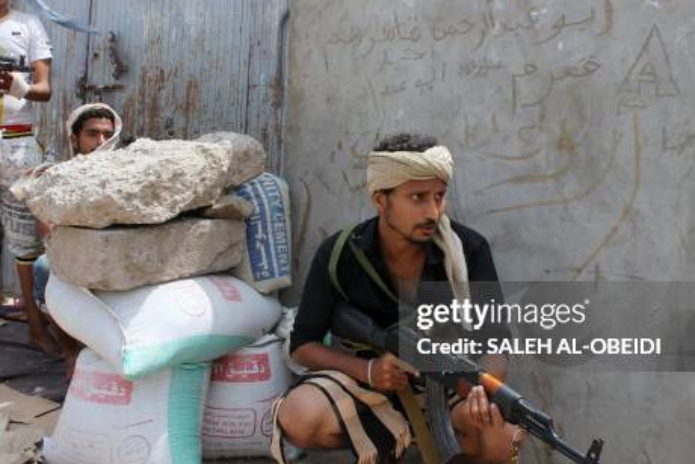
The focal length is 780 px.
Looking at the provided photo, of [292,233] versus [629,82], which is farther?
[292,233]

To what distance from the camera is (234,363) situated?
2897 millimetres

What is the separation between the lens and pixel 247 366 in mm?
2897

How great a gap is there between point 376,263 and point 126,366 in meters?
0.88

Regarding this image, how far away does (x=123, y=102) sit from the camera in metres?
4.36

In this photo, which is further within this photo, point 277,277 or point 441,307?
point 277,277

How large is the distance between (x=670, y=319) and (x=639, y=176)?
483 mm

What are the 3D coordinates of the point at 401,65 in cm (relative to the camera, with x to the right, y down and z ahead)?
(21, -65, 305)

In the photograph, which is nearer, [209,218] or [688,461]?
[688,461]

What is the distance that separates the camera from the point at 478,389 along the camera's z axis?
2252mm

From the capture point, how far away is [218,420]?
9.27 ft

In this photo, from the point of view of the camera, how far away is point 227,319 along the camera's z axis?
2.84 metres

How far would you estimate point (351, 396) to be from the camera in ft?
8.16

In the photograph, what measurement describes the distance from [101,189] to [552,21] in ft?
5.51

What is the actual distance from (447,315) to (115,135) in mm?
1804

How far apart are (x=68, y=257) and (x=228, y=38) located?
5.54 ft

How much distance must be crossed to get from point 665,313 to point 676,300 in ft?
0.19

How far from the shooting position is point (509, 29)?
112 inches

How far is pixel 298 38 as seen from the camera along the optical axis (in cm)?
331

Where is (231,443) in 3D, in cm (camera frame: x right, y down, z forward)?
(-42, 76, 281)

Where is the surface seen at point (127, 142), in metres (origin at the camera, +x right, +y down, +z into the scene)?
(-1.04, -0.42, 3.65)
